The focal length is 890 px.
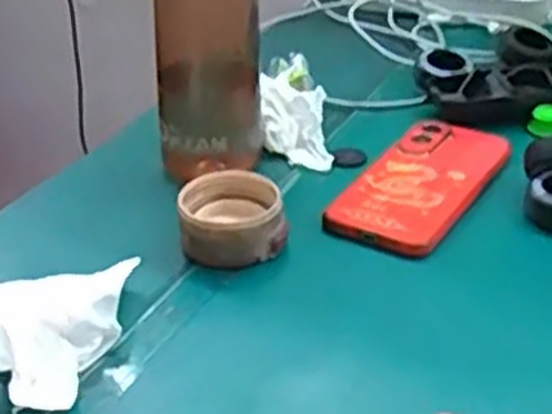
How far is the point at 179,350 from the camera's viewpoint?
51.0 centimetres

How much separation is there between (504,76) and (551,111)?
2.18 inches

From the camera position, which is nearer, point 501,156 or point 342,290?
point 342,290

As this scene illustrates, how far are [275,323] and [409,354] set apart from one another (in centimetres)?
7.9

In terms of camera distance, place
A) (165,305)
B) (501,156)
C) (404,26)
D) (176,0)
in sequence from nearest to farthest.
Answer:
(165,305), (176,0), (501,156), (404,26)

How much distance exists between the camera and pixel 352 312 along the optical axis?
53.7 centimetres

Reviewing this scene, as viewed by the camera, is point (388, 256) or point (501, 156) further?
point (501, 156)

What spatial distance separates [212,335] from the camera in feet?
1.71

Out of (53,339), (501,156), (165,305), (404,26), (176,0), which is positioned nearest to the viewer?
(53,339)

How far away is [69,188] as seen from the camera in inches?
23.96

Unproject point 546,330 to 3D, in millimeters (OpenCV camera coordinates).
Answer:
(153, 70, 526)

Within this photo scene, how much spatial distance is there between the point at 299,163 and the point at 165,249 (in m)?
0.15

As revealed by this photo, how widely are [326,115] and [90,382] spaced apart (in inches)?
12.95

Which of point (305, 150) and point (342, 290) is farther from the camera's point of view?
point (305, 150)

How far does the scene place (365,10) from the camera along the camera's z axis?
89.7cm

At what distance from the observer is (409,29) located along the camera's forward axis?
909mm

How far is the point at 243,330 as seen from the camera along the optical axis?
1.726ft

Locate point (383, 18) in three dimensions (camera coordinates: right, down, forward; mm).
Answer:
(107, -188, 902)

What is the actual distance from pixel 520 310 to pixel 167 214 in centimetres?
23.2

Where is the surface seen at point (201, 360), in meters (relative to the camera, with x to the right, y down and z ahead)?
(-0.042, 0.086, 0.502)

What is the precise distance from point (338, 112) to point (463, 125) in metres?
0.10

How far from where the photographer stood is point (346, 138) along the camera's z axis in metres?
0.73

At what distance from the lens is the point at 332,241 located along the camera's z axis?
597mm
